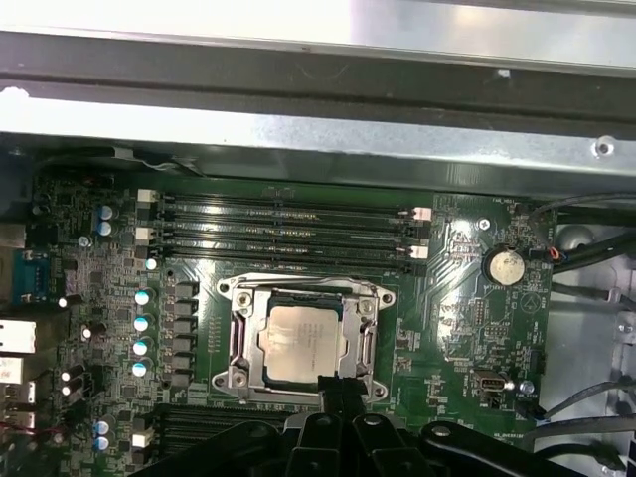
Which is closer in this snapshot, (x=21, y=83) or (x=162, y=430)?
(x=21, y=83)

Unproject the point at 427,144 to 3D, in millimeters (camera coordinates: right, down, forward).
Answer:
(22, -20, 78)

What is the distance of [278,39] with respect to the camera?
249mm

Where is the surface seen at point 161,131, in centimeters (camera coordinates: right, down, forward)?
(-3.1, -2.2, 7.7)

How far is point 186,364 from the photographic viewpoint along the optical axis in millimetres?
225

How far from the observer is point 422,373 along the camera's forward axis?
0.233 m

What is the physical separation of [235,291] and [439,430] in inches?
5.68

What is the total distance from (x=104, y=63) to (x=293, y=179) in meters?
0.147

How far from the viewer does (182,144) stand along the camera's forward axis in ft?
0.260

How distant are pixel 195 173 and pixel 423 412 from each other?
0.196m

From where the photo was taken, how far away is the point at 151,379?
233 millimetres

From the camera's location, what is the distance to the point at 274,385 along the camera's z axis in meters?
0.229

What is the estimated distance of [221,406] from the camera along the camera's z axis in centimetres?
23.3

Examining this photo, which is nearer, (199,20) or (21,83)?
(21,83)

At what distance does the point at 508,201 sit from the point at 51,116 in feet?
0.728

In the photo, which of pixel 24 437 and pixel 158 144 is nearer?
pixel 158 144

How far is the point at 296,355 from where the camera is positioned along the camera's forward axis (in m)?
0.224

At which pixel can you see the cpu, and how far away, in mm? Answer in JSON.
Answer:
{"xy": [301, 343], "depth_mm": 224}
